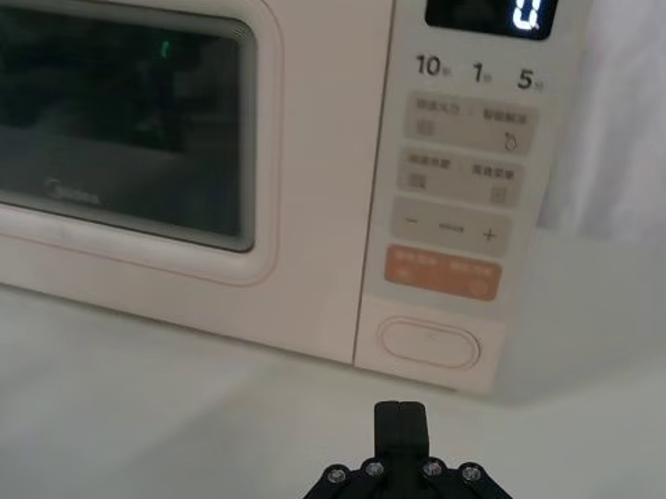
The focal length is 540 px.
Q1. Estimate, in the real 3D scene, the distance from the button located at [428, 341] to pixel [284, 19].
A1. The distance is about 7.1in.

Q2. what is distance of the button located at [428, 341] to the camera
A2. Roughly 11.7in from the viewpoint.

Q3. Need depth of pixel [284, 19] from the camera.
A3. I'd estimate 9.5in.

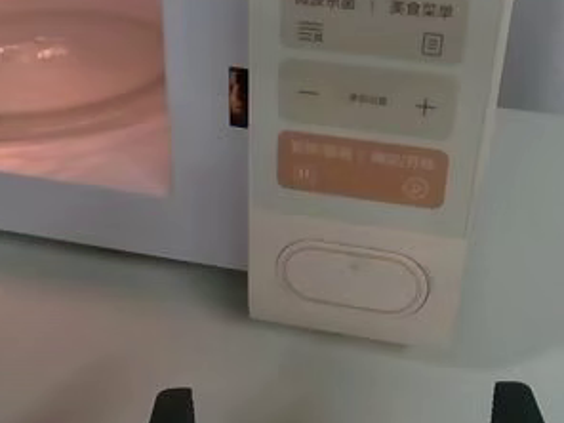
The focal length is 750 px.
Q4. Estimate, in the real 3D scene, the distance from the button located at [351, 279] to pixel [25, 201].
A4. The distance is about 6.0in.

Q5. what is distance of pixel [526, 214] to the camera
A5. Roughly 15.8in from the viewpoint.

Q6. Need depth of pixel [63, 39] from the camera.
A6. I'd estimate 18.1in.

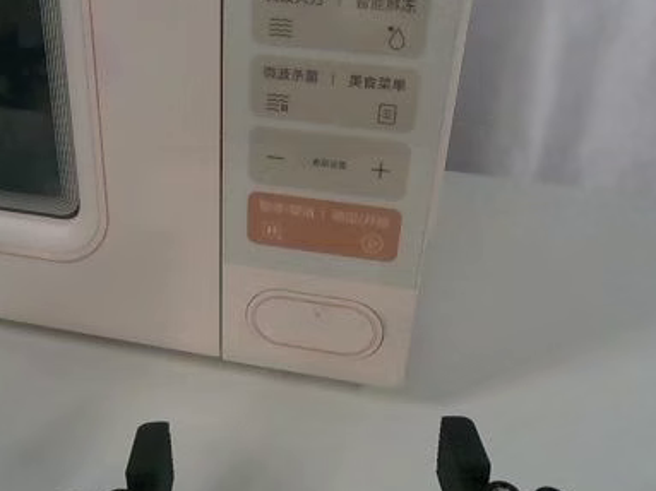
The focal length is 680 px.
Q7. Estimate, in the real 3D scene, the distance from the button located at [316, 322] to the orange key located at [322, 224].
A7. The distance is about 1.8in.

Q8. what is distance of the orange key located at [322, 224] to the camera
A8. Roughly 10.2in from the viewpoint.

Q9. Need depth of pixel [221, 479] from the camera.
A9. I'd estimate 10.3in.

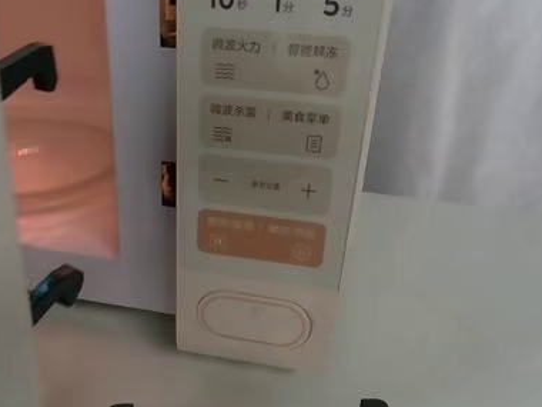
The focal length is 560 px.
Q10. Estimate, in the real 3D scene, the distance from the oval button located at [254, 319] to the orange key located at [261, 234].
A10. The distance is about 1.9in.

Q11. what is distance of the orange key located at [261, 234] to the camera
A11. Roughly 10.1in from the viewpoint.

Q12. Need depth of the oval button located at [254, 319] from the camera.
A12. I'd estimate 10.9in.

